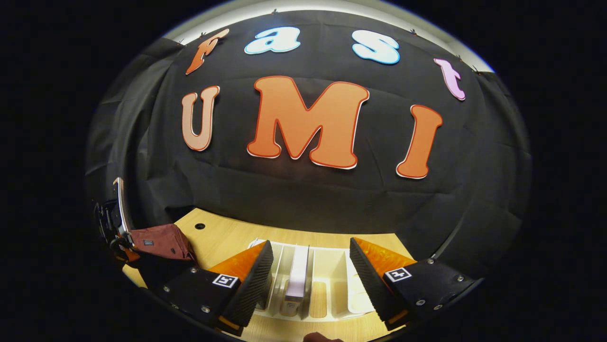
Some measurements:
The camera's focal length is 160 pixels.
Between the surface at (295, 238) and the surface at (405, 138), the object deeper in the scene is the surface at (295, 238).
